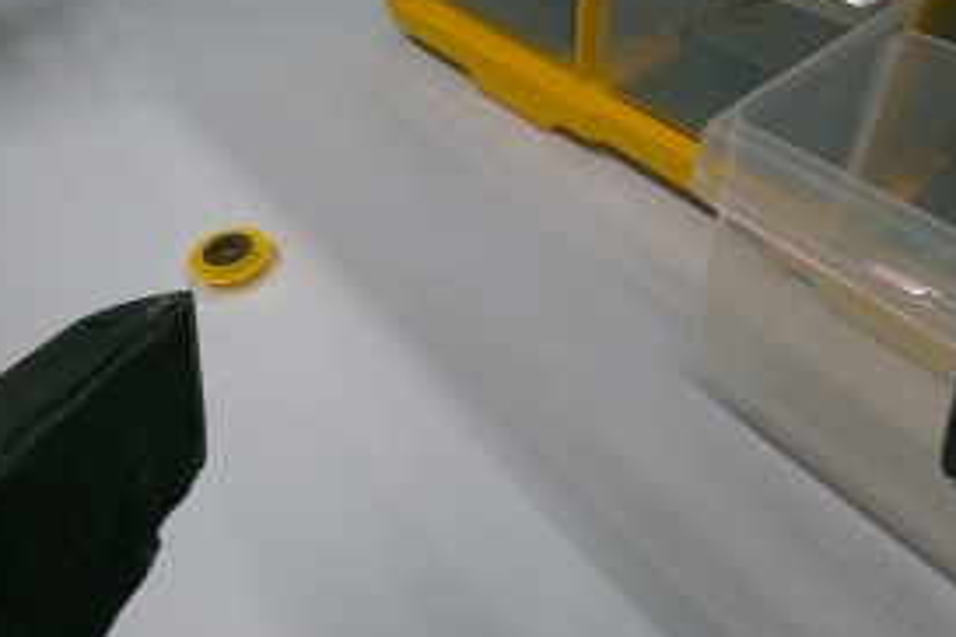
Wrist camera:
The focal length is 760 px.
For the yellow disc, the width is 29 mm.
Judging by eye, the yellow disc is 284 mm from the camera.
